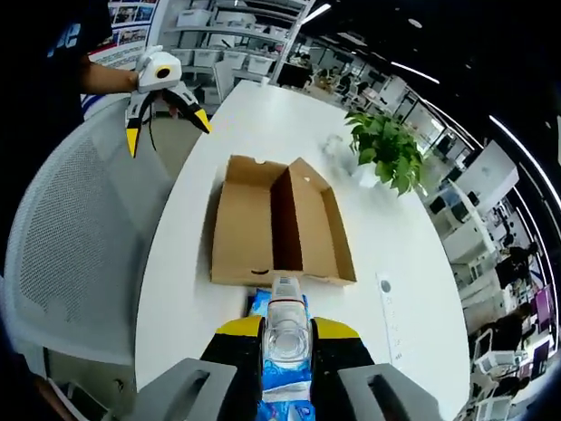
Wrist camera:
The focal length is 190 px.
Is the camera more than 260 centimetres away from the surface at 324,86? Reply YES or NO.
YES
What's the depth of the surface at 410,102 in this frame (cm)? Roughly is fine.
418 centimetres
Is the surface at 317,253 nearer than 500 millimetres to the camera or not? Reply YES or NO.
YES
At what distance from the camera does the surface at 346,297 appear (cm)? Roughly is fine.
40 centimetres
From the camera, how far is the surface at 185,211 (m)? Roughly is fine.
0.41 metres
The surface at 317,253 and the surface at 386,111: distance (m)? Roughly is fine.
6.28 metres
